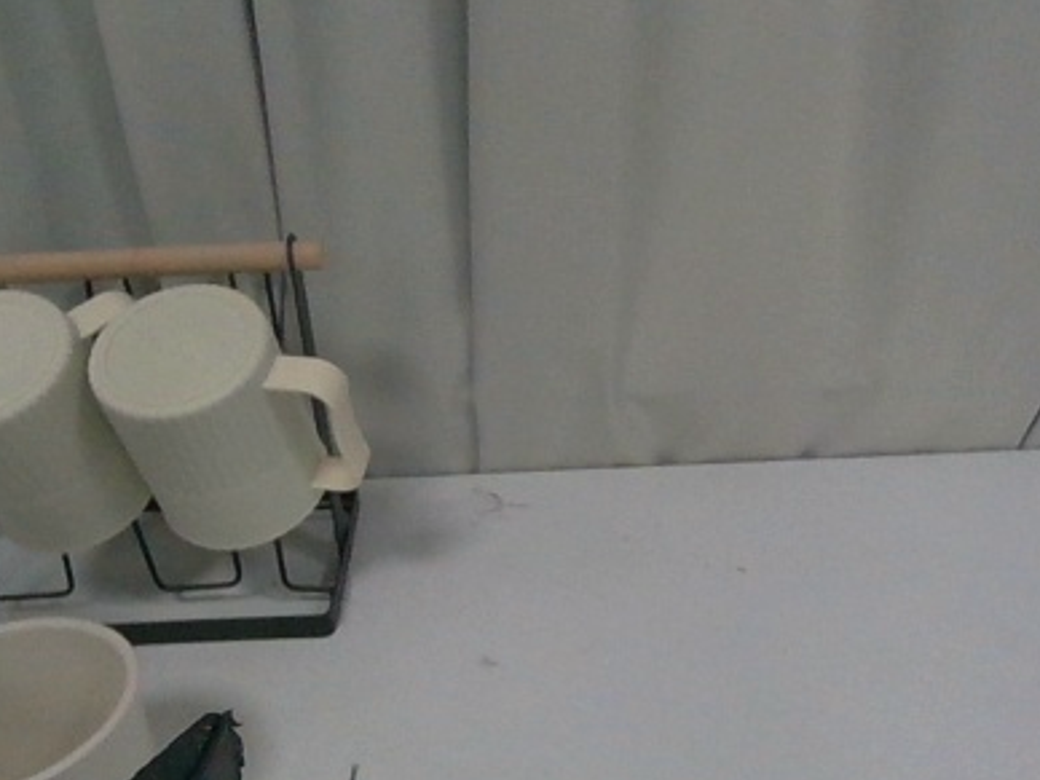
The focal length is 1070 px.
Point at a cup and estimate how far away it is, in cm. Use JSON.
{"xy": [202, 398], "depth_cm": 42.1}
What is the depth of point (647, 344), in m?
0.595
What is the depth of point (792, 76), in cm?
51.0
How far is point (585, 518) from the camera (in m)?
0.609
